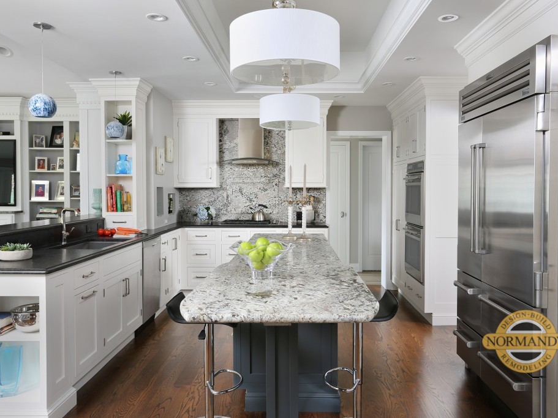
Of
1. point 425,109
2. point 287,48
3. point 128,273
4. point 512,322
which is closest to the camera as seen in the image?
point 287,48

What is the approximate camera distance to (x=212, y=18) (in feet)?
11.4

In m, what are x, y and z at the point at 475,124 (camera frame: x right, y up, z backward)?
(1.34, 0.58, -2.76)

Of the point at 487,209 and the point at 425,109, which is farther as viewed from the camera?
the point at 425,109

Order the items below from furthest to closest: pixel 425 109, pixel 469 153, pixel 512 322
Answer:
1. pixel 425 109
2. pixel 469 153
3. pixel 512 322

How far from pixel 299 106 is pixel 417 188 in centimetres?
238

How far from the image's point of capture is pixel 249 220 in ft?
18.9

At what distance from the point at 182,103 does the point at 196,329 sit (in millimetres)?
3011

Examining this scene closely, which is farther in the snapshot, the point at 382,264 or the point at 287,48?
the point at 382,264

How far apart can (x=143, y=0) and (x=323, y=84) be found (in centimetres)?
263

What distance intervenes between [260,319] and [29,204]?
5998mm

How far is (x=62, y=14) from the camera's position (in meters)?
2.76

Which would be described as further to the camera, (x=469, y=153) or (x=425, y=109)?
(x=425, y=109)

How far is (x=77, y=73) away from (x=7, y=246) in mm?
2225

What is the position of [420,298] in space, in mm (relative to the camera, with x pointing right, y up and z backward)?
(1518, -958, -4362)

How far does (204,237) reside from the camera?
531 centimetres

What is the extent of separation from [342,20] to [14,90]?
4.77m

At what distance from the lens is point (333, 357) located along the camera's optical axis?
98.1 inches

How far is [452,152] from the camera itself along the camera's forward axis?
416 centimetres

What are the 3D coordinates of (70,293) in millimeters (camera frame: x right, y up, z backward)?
(-1266, -514, -2531)

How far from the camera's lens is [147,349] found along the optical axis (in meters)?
3.53

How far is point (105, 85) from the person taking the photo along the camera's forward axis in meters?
4.35

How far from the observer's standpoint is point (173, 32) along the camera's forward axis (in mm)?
3073
